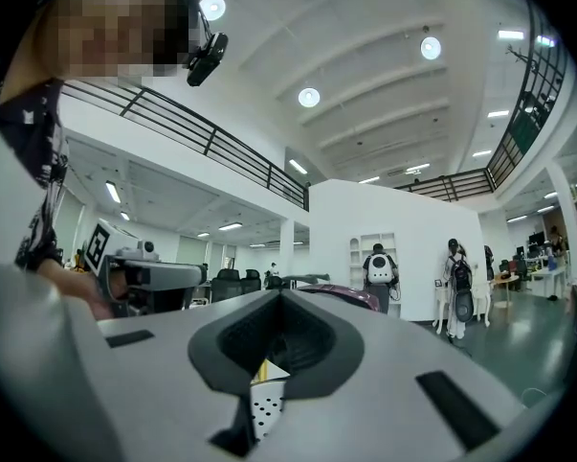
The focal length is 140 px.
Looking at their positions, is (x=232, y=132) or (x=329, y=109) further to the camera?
(x=329, y=109)

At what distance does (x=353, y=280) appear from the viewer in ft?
9.46

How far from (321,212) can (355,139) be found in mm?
4004

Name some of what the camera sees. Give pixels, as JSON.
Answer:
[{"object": "steamer tray", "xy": [259, 406]}]

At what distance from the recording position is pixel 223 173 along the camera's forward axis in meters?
2.16

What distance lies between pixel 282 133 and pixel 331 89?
7.579 ft

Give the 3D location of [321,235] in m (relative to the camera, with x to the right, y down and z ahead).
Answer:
(0.866, 0.118, 3.802)

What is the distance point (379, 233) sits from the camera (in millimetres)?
2808

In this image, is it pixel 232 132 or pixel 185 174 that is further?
pixel 232 132

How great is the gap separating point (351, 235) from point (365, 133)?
15.165ft

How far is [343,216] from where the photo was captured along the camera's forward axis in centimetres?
347.8

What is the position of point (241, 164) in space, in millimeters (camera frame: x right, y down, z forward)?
(-1017, -1439, 2855)

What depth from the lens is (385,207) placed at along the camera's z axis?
2886 millimetres

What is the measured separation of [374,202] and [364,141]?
13.002ft

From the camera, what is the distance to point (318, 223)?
3.96 m

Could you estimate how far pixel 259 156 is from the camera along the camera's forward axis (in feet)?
10.19

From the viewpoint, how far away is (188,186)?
2.41m

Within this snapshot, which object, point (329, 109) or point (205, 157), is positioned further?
point (329, 109)
